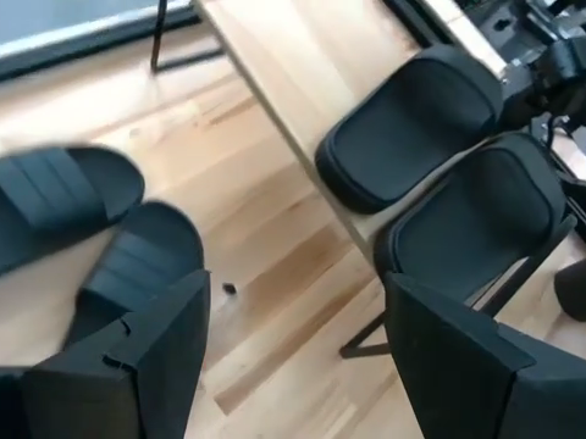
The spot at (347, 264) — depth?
The camera sees the spot at (347, 264) at a depth of 47.5 centimeters.

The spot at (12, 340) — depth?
The camera sees the spot at (12, 340) at a depth of 30.7 centimeters.

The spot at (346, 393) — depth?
The camera sees the spot at (346, 393) at a depth of 41.3 centimeters.

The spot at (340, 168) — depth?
The camera sees the spot at (340, 168) at a depth of 30.4 centimeters.

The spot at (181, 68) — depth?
The camera sees the spot at (181, 68) at a depth of 48.4 centimeters.

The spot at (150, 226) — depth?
The camera sees the spot at (150, 226) at a depth of 35.1 centimeters.

